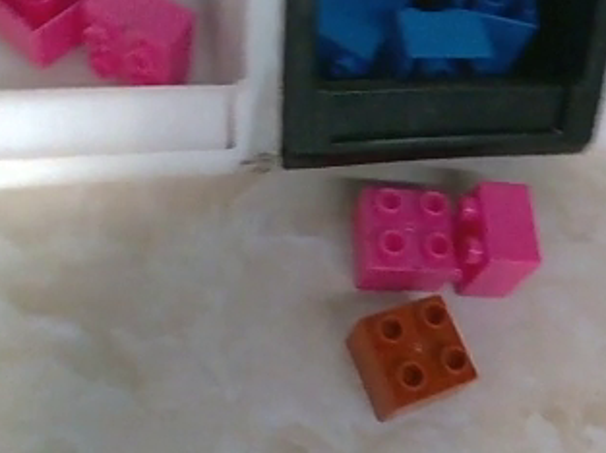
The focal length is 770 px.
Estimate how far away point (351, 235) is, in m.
0.28
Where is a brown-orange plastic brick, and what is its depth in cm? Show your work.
Location: (413, 355)
Endpoints: (360, 375), (457, 332)
Size in pixels = sqrt((457 - 360)^2 + (375 - 332)^2) = 106 px
Actual size: about 3.5 cm
Depth = focal length * actual size / size in pixels = 770 * 3.5 / 106 = 25.4 cm
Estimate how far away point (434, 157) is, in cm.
27.1
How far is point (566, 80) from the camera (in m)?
0.28
